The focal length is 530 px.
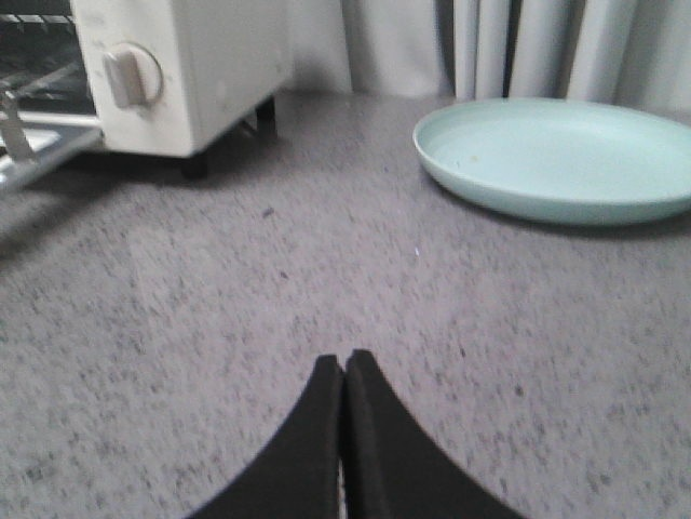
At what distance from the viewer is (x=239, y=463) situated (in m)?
0.179

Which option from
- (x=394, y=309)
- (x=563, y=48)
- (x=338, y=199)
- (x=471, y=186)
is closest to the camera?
(x=394, y=309)

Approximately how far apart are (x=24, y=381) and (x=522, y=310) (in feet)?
0.705

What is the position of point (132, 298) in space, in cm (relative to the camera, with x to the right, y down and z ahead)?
(-10.6, 2.5, 25.9)

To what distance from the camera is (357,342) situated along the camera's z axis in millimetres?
231

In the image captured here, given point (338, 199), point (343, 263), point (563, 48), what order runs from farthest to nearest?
point (563, 48) → point (338, 199) → point (343, 263)

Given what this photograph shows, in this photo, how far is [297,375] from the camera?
0.703ft

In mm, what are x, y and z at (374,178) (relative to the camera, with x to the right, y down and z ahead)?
(18, -51, 385)

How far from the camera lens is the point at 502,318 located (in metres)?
0.244

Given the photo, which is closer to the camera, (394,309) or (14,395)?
(14,395)

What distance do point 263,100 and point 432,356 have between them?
30.5cm

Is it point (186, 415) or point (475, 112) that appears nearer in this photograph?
point (186, 415)

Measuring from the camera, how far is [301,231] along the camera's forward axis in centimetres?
31.7

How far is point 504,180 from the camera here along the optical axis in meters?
0.372

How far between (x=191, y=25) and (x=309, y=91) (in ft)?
0.923

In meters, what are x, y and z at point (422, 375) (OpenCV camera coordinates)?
(0.029, 0.051, 0.214)

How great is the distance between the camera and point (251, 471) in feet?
0.235

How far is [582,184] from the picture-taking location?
0.364 metres

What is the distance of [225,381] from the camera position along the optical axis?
0.695ft

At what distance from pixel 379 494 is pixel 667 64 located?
592 mm

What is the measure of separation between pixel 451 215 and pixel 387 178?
7.1 centimetres

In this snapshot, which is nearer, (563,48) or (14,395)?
(14,395)

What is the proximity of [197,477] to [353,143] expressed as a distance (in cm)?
32.5
